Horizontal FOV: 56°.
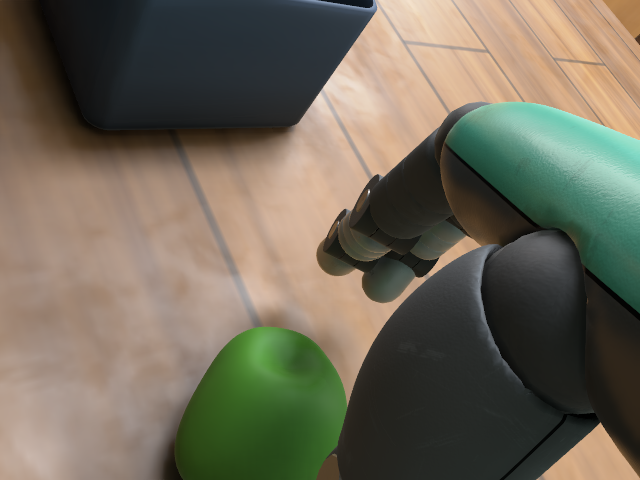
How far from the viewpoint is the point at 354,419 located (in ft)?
0.376

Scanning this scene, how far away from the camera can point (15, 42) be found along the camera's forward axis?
291 millimetres

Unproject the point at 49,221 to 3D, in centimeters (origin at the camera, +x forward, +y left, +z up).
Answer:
(24.9, 11.2, 0.8)

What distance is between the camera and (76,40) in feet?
0.903

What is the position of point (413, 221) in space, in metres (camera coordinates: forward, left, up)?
(0.187, -0.029, 0.006)

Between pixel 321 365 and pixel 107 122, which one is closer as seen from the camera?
pixel 321 365

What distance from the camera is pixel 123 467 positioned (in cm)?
21.3

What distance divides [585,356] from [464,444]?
0.99 inches

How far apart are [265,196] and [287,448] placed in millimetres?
158

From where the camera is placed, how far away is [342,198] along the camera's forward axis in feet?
1.148

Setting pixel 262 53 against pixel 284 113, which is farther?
pixel 284 113

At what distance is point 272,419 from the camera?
0.190 m

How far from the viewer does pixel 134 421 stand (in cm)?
22.3

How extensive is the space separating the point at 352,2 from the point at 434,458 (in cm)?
26.7

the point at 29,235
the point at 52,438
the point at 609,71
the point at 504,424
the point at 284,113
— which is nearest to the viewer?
the point at 504,424

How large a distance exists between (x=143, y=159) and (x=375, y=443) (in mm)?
220

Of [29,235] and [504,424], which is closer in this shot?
[504,424]

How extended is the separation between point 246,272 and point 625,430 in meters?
0.221

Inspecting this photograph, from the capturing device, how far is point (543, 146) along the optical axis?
11.3cm

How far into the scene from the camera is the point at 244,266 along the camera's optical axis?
0.287 m

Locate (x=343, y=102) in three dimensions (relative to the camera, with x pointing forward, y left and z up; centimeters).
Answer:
(40.3, -1.6, 9.2)

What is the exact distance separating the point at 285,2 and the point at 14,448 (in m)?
0.205

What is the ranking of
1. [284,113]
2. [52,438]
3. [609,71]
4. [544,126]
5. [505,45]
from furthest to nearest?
[609,71]
[505,45]
[284,113]
[52,438]
[544,126]
